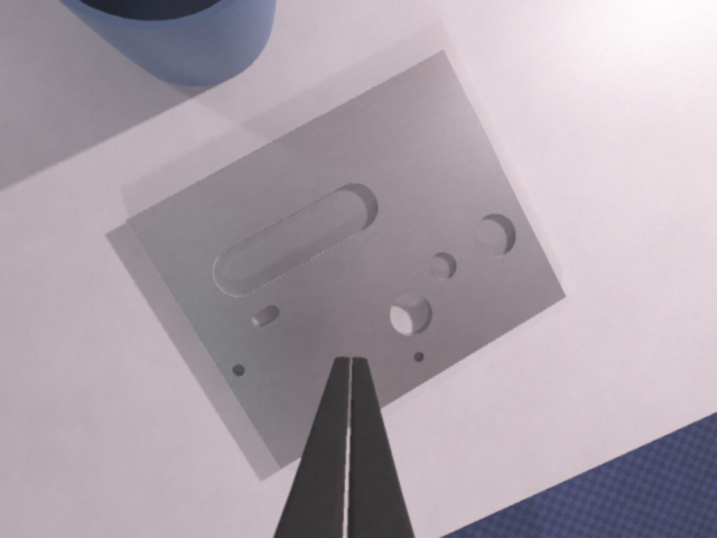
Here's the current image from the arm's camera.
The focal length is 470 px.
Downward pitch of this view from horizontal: 81°
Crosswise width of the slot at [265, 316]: 0.3 inches
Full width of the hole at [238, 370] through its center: 0.3 inches
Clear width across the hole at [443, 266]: 0.7 inches
